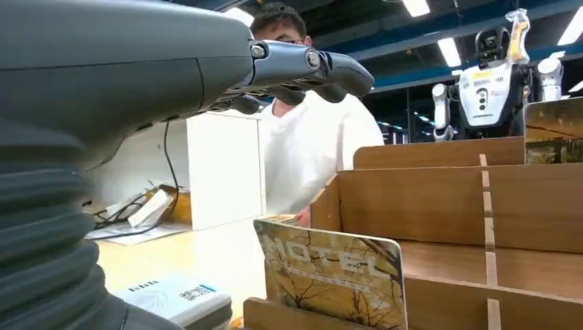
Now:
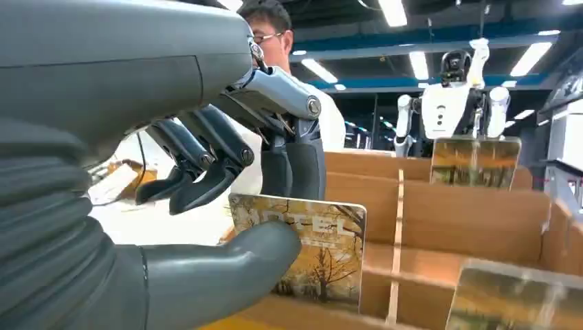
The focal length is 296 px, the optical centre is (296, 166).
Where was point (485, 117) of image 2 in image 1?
[534, 94]
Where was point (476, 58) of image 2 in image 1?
[516, 31]
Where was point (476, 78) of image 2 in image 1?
[519, 53]
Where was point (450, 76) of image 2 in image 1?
[487, 56]
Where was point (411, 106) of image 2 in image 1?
[447, 94]
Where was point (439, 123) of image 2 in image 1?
[482, 108]
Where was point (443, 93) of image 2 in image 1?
[481, 75]
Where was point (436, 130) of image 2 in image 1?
[480, 116]
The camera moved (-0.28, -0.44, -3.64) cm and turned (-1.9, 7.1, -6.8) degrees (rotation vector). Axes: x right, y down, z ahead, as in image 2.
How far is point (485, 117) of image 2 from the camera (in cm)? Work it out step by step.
Match in image 1: (534, 94)
Lens distortion: small
Without the rotation = (534, 94) rotated by (1.9, -7.1, 6.8) degrees = (487, 115)
Disparity in x = 487 - 485 = 2 px, too small to triangulate
Depth ≈ 142.2 cm
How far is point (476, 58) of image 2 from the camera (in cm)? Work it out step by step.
Match in image 1: (516, 31)
Lens distortion: small
Without the rotation = (516, 31) rotated by (1.9, -7.1, 6.8) degrees = (480, 54)
Disparity in x = 480 - 476 = 4 px, too small to triangulate
Depth ≈ 136.1 cm
